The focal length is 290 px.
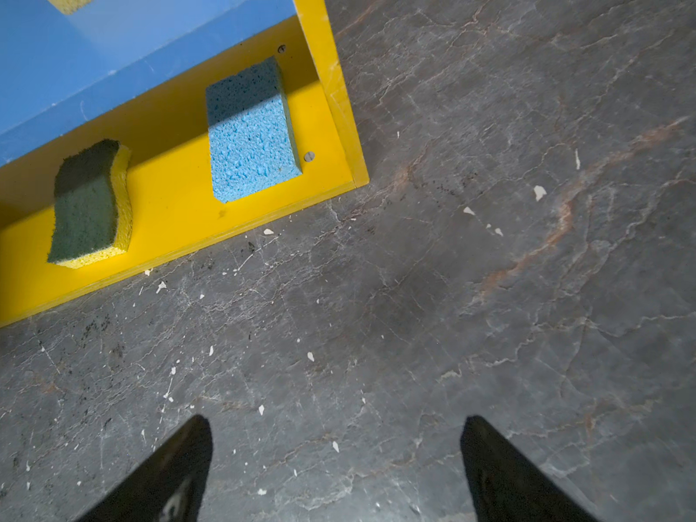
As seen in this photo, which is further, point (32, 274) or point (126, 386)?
point (32, 274)

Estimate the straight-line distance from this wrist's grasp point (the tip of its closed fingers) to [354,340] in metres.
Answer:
0.115

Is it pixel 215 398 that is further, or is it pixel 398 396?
pixel 215 398

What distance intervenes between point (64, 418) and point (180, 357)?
0.390 feet

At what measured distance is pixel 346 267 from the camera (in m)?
0.227

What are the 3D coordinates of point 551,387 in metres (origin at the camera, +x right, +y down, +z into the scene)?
(0.121, 0.070, 0.177)

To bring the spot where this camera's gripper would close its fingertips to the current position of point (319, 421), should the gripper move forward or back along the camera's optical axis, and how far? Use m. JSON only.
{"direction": "forward", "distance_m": 0.105}

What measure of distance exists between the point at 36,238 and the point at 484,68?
464 mm

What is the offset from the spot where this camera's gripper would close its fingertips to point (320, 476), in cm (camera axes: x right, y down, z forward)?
(-1.6, 8.1, 9.5)

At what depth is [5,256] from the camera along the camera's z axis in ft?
0.993

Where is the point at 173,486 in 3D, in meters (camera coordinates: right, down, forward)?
(-0.045, 0.054, 0.073)

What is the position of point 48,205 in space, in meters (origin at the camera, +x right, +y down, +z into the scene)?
(-0.327, -0.056, 0.310)

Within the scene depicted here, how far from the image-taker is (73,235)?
0.258m

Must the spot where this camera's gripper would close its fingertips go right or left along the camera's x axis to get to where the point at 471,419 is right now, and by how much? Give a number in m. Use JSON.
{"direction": "right", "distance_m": 0.040}

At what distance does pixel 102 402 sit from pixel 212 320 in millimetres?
115

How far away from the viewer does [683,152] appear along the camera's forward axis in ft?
0.644

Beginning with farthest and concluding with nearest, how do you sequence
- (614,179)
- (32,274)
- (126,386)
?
(32,274), (126,386), (614,179)

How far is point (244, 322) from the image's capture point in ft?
0.767

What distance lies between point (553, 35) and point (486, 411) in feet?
0.899

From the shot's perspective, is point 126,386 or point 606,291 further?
point 126,386

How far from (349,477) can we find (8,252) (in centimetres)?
40.9

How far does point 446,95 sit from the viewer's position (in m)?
0.248

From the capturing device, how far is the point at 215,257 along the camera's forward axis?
25.8 centimetres

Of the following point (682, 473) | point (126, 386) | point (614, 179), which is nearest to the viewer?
point (682, 473)

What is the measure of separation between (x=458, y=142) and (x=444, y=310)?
4.95 inches

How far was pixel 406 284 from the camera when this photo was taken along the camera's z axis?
21.3 centimetres

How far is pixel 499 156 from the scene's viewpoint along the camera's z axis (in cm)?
22.4
